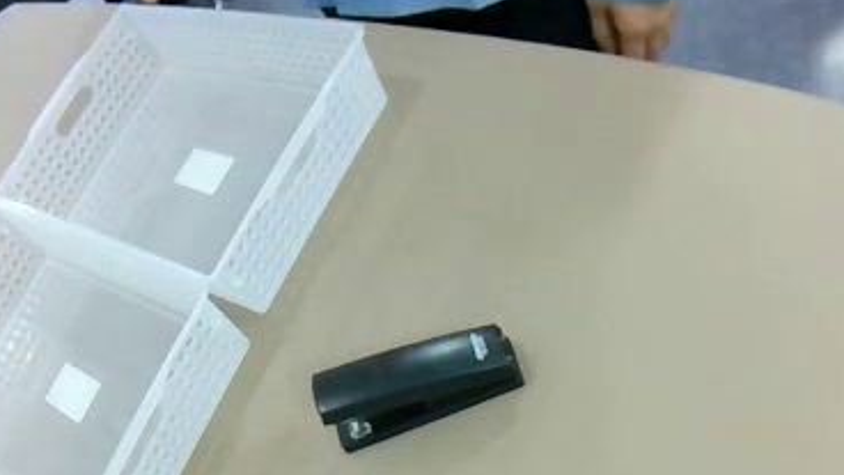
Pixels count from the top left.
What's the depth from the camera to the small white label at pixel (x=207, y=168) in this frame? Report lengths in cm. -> Approximately 66 centimeters.
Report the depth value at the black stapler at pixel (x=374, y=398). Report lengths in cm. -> Somewhere near 46 centimeters.
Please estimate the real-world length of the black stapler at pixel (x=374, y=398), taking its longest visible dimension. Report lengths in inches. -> I make the black stapler at pixel (x=374, y=398) about 4 inches.
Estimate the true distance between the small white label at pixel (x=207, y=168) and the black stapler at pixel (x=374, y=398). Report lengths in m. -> Estimated: 0.30 meters.
